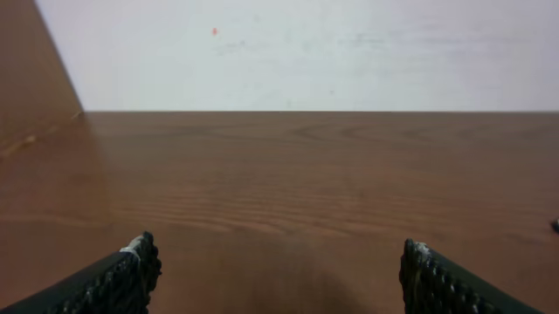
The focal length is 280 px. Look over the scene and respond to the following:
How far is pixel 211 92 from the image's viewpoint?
2.044ft

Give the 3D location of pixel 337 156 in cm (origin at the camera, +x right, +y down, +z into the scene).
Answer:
(9.0, -0.1, 45.7)

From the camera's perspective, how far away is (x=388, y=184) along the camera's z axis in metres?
0.391

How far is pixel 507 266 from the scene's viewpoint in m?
0.273

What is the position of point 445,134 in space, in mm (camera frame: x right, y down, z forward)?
(292, -40, 504)

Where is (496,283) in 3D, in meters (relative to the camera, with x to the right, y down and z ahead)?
(0.198, 0.117, 0.258)

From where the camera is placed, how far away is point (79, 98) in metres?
0.665

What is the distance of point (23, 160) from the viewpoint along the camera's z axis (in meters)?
0.495

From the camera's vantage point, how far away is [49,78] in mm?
597

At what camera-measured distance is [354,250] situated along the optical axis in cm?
29.8

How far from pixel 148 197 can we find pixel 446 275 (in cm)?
38.9

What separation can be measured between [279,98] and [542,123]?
50.5cm

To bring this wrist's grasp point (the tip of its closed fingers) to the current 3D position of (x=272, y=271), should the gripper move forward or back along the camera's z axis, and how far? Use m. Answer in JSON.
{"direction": "forward", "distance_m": 0.185}

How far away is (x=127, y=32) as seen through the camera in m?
0.577

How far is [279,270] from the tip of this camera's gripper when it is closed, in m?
0.202

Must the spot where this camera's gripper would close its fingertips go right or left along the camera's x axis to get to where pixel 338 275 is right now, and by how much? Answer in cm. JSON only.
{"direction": "right", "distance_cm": 5.6}

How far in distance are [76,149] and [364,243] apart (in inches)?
20.65

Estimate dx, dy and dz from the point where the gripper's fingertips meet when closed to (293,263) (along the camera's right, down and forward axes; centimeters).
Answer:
(1.3, 7.4, 19.2)

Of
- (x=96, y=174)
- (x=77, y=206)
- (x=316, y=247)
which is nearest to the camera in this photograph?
(x=316, y=247)

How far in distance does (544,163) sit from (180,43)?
66.3cm

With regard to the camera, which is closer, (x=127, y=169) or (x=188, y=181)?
(x=188, y=181)

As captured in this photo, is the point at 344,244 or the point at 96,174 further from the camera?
the point at 96,174

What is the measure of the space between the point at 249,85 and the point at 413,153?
35.2 cm

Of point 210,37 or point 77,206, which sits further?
point 210,37

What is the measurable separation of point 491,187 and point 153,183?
469 mm

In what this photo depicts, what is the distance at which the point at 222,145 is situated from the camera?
0.506m

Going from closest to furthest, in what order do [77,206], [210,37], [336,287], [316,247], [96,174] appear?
[336,287] → [316,247] → [77,206] → [96,174] → [210,37]
